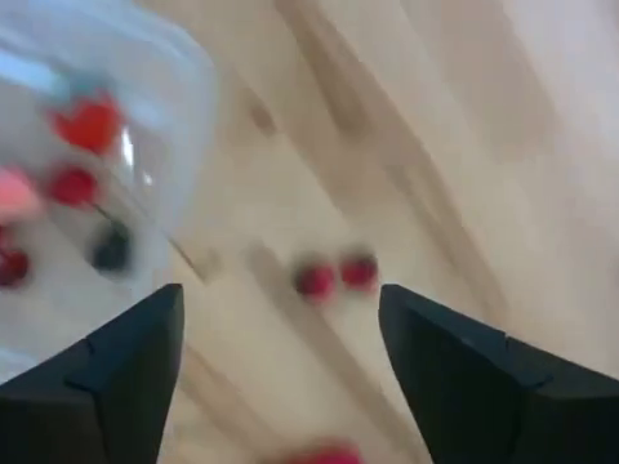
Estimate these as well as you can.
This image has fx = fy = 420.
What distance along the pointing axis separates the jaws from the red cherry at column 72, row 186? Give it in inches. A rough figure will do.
5 inches.
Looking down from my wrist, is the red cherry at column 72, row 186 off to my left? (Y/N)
Y.
